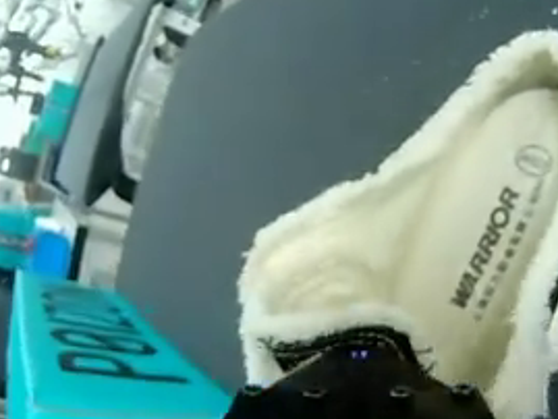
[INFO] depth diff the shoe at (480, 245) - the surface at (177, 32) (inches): -42.7
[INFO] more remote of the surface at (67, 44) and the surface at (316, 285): surface at (67, 44)
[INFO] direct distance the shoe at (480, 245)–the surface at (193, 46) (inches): 22.2
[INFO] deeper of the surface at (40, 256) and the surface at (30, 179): surface at (30, 179)
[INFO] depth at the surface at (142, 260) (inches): 21.5
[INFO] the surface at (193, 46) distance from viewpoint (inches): 24.3
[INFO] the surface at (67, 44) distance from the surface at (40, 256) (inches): 141.6
